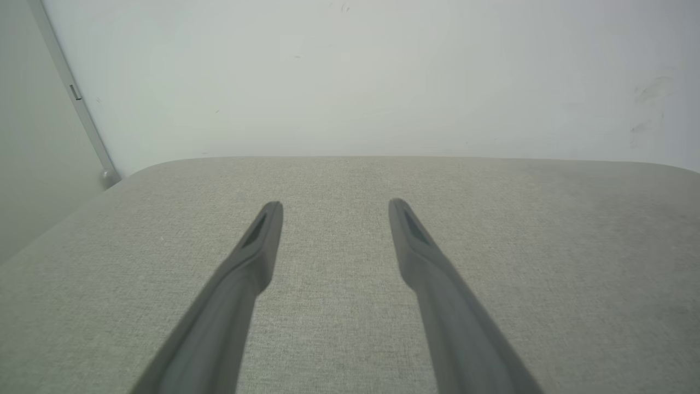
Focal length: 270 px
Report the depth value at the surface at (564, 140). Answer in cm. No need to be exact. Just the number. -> 68
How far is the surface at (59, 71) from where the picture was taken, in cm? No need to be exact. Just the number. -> 58
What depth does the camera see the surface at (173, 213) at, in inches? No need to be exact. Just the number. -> 13
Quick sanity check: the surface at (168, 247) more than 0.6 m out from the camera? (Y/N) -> N.
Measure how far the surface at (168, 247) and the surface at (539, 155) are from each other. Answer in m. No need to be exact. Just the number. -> 0.82
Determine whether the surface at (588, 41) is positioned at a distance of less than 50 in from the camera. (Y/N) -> Y.
